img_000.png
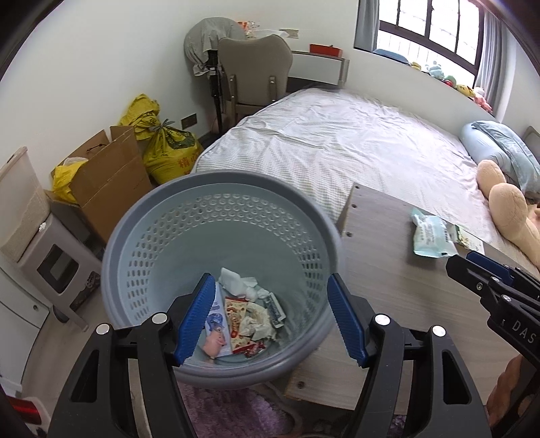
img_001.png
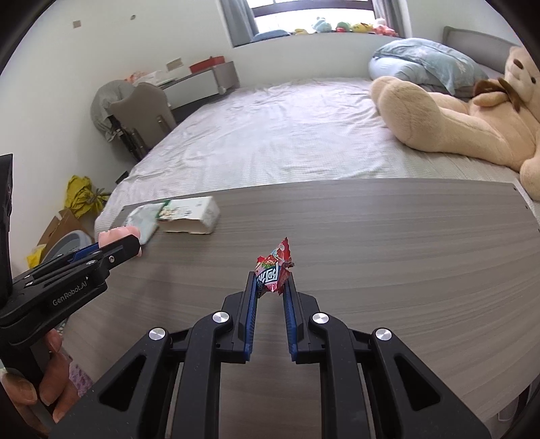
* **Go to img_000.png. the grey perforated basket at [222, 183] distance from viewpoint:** 11.3 inches
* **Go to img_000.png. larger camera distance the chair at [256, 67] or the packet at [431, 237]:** the chair
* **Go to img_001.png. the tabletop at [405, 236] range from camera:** 7.1 inches
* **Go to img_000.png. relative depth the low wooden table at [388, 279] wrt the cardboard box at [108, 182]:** -18.1 inches
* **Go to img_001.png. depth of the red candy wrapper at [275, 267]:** 4.3 inches
